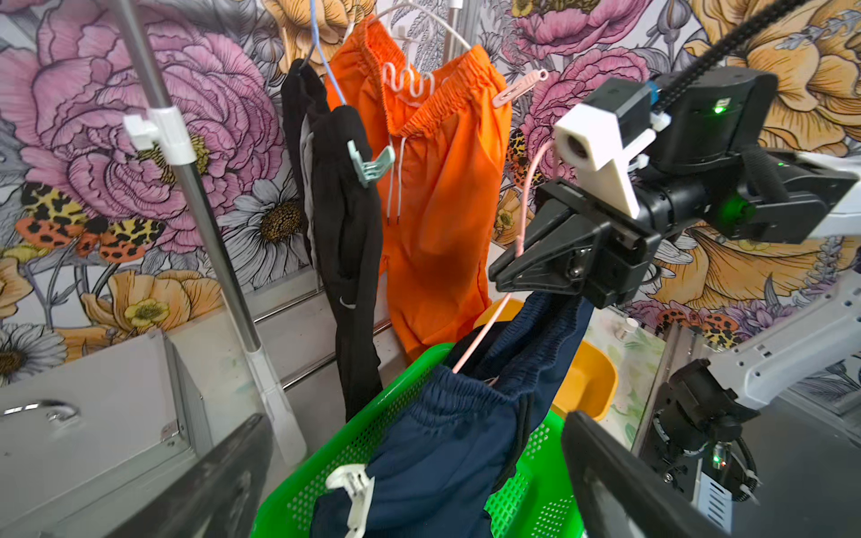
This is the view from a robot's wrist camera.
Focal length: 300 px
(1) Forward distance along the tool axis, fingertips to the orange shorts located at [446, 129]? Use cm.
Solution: 40.0 centimeters
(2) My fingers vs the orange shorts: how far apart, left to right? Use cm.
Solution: Right: 3.7 centimeters
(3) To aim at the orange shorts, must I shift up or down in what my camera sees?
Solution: Up
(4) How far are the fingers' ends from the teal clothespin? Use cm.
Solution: 20.8 centimeters
